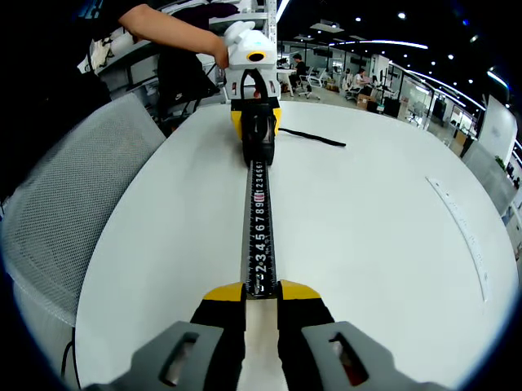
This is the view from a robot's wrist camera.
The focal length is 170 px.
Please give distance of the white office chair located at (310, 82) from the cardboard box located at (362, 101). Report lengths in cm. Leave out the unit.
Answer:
147.5
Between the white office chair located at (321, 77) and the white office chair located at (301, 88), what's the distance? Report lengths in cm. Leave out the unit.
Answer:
77.9
